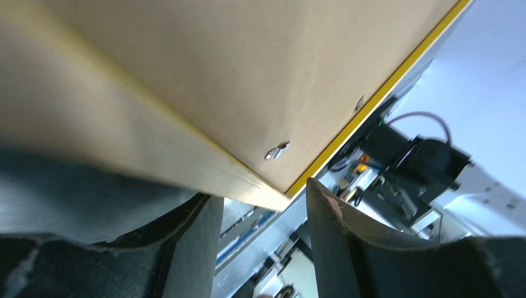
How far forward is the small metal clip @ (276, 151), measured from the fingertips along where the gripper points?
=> About 1.1 inches, forward only.
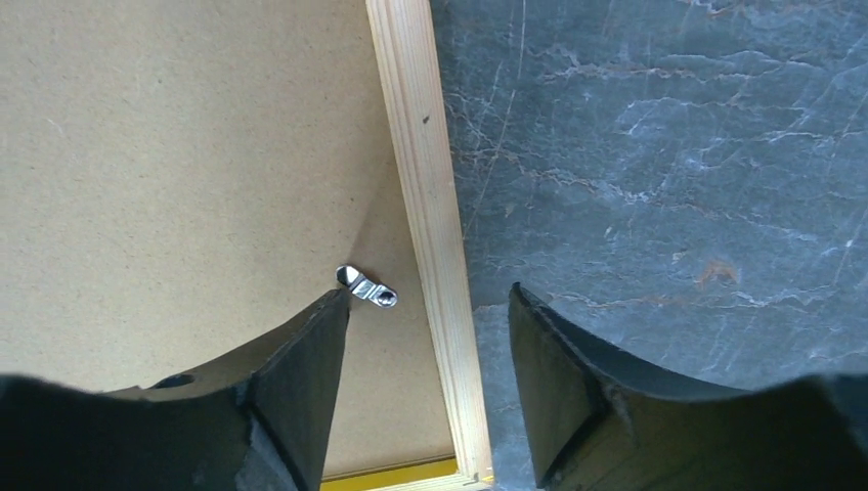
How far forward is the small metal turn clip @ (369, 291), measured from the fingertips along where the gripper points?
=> About 0.2 inches, forward only.
